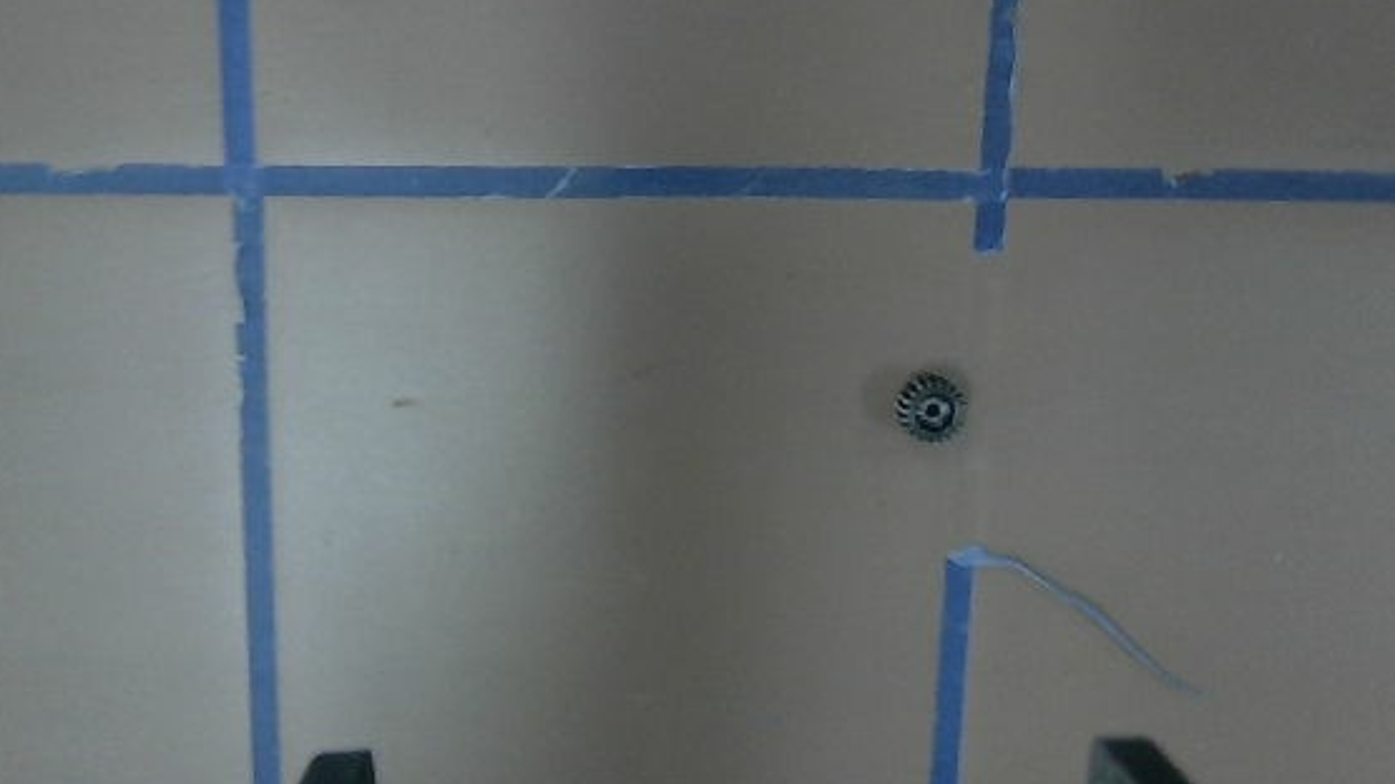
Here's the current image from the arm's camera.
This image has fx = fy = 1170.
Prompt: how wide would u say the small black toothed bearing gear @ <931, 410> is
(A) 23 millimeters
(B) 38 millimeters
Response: (A)

